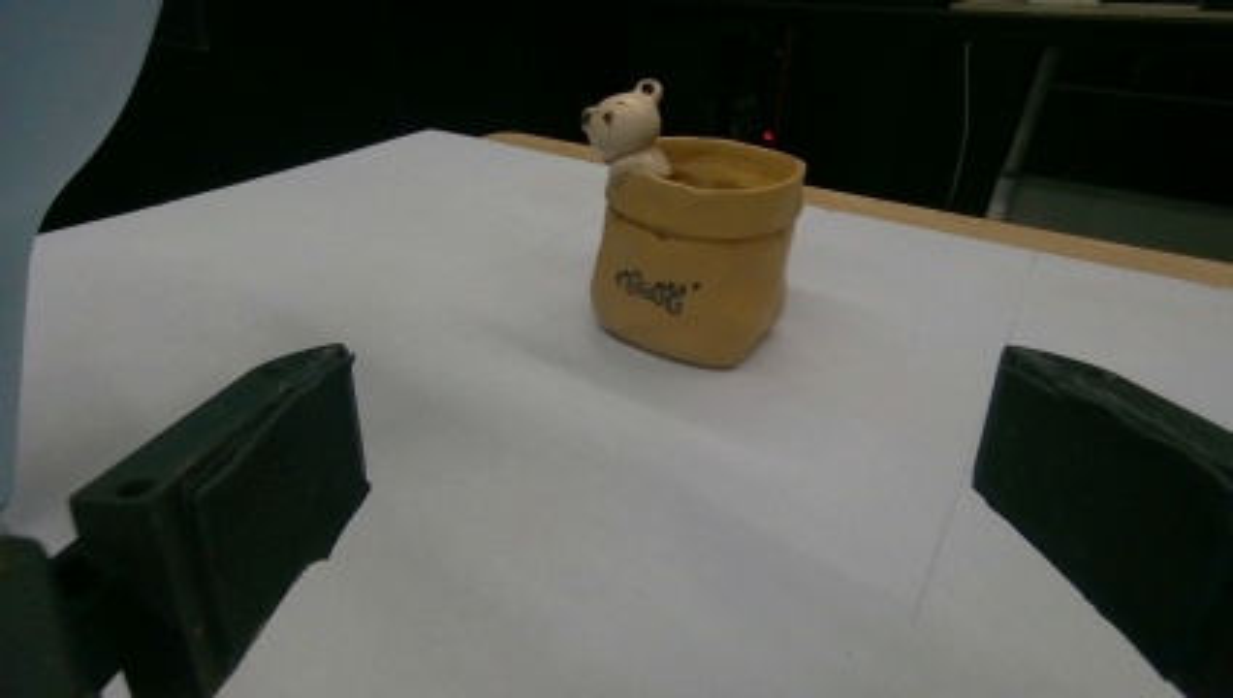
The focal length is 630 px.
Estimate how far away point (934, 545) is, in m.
0.185
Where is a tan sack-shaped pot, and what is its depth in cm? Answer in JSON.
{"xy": [696, 248], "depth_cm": 23.5}
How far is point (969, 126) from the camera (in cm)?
145.7
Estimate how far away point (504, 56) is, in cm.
141.1
